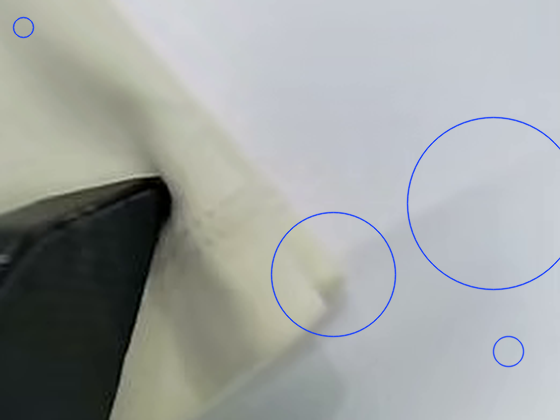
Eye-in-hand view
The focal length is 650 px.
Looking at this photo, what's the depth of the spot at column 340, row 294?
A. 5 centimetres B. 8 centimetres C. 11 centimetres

C

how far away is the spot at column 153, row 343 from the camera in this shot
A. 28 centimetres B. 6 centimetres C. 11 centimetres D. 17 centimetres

C

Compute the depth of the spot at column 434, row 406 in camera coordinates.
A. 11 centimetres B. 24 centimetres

A

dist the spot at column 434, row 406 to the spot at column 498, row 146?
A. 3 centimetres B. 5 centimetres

B

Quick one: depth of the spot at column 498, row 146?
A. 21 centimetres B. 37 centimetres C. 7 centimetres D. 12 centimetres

D

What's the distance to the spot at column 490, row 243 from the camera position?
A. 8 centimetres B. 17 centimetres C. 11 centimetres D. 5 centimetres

C

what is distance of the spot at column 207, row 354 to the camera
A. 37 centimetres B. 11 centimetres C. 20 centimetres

B

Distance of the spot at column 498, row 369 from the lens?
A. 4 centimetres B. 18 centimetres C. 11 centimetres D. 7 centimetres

C

